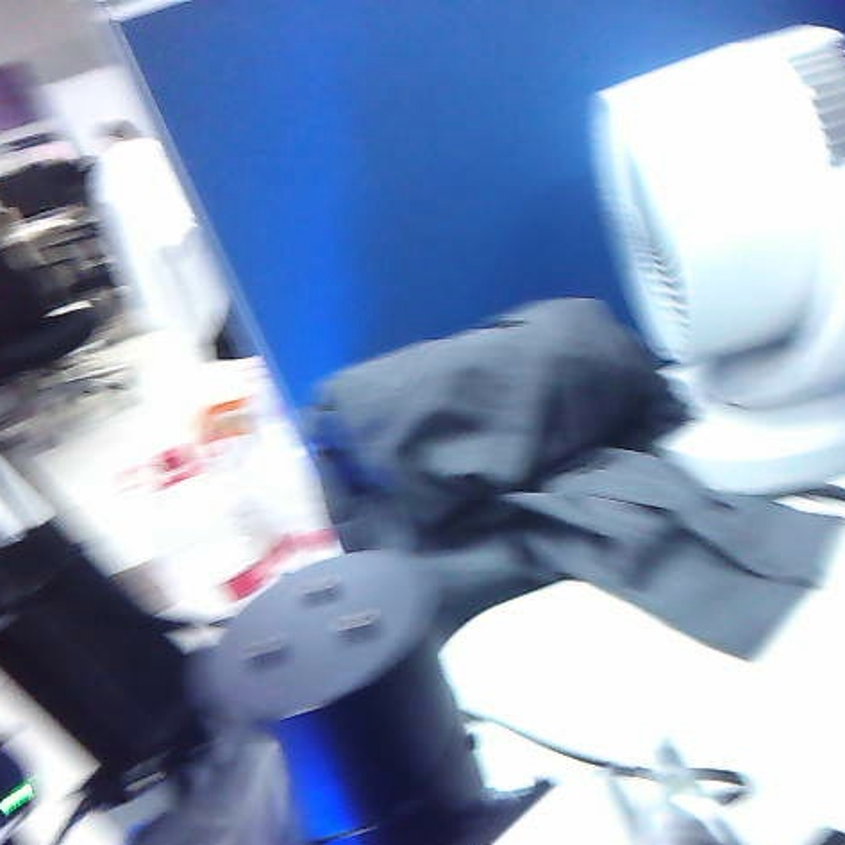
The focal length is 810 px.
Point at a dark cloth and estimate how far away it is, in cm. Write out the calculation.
Location: (485, 451)
Endpoints: (393, 352), (709, 644)
Size in pixels = √((709 − 393)² + (644 − 352)²) = 430 px
True size ≈ 25.5 cm
Depth = focal length × true size / size in pixels = 810 × 25.5 / 430 = 48.0 cm
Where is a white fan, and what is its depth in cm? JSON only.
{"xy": [770, 227], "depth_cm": 47.2}
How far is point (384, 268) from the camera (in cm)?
65.3
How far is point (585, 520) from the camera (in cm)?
46.7
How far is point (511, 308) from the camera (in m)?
0.68
